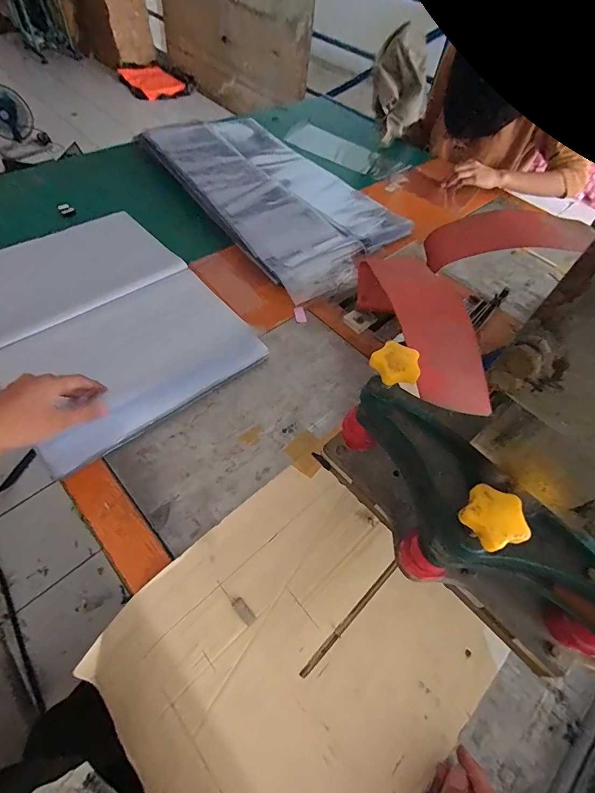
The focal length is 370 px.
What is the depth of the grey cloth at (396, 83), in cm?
96.1
